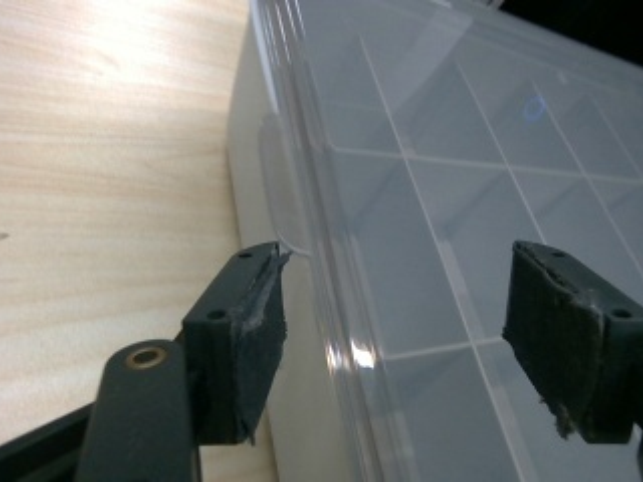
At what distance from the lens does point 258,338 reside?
8.2 cm

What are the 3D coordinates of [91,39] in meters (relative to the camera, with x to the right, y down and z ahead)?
(-0.110, -0.098, 0.220)

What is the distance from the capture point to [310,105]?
12.9 cm

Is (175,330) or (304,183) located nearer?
(304,183)

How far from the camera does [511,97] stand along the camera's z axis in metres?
0.221

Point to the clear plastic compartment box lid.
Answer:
(499, 201)

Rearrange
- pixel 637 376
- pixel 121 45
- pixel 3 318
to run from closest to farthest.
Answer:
pixel 637 376 → pixel 3 318 → pixel 121 45

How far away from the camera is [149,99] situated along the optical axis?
0.710ft

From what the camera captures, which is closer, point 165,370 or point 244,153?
point 165,370

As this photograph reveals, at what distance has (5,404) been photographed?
142 mm

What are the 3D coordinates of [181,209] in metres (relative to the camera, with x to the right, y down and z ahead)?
(-0.060, -0.013, 0.195)

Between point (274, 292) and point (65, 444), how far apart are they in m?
0.041

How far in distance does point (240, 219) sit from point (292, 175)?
8.4 cm

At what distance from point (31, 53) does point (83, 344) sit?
5.35 inches

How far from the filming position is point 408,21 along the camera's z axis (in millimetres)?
203

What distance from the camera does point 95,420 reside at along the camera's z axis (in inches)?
2.26

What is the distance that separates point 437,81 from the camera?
0.204 metres

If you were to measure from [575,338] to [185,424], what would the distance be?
0.063 metres
